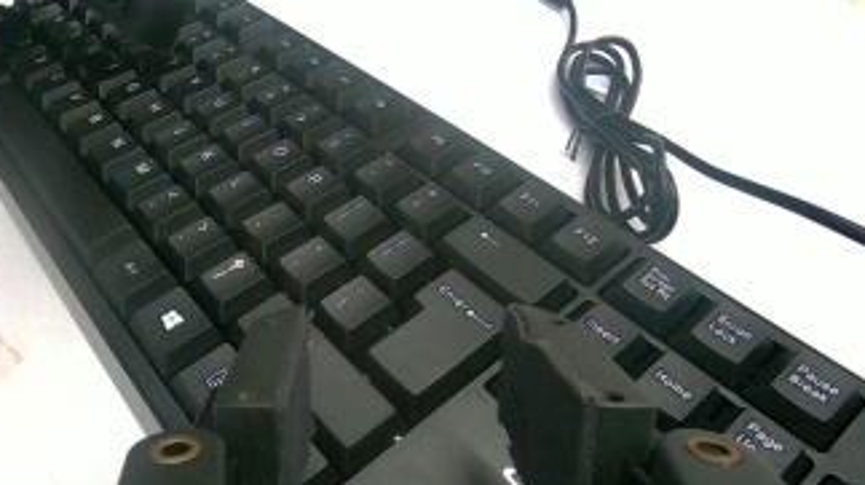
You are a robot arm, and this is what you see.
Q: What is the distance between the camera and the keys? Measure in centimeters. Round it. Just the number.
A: 17
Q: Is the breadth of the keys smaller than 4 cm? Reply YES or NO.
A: YES
